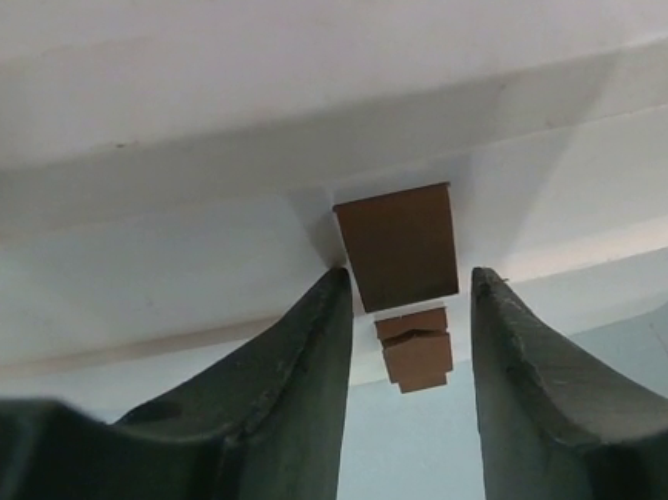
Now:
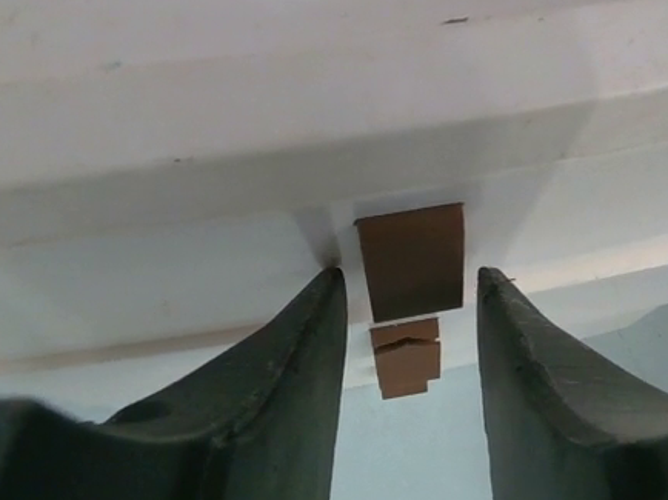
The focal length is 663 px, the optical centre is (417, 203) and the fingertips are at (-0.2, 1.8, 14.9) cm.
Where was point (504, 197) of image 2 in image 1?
[493, 174]
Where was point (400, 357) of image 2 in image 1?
[409, 350]
